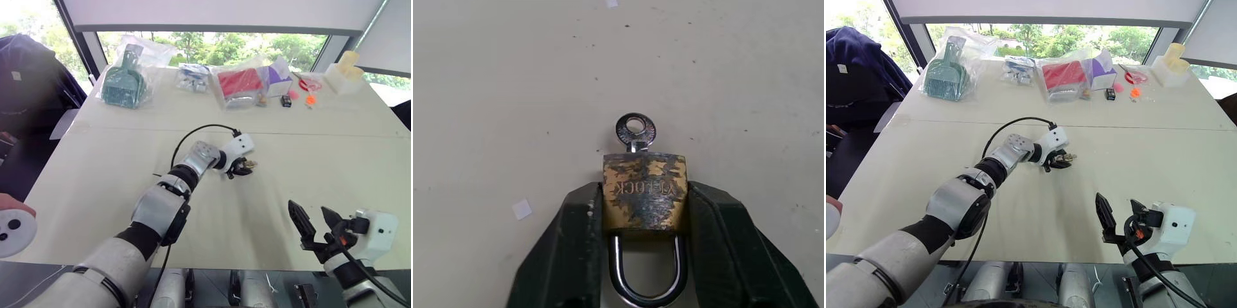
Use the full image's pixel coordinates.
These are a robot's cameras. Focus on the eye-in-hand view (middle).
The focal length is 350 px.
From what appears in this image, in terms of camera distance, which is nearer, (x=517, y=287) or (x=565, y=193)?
(x=517, y=287)

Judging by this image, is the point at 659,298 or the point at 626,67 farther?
the point at 626,67

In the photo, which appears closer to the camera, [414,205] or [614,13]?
[414,205]

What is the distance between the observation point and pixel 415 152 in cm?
11.3

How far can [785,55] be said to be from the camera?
13.1cm

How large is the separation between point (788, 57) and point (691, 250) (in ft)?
0.280

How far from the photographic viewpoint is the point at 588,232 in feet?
0.231

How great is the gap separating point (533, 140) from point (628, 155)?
37 mm

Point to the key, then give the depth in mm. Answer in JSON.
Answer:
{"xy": [635, 132], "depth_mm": 103}

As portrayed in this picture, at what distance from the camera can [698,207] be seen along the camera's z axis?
0.082 m

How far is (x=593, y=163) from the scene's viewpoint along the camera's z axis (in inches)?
4.41

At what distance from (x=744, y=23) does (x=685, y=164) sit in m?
0.077

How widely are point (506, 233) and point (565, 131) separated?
3.8 centimetres

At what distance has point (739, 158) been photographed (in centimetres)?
11.2

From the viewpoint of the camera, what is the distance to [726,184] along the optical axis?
109 mm

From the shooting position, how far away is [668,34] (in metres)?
0.138

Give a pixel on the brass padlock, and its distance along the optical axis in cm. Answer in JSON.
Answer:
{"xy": [644, 191], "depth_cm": 9.0}

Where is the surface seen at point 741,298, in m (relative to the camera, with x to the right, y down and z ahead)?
(0.021, 0.025, 0.060)

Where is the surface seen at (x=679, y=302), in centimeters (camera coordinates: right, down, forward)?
(1.7, 4.1, 9.4)
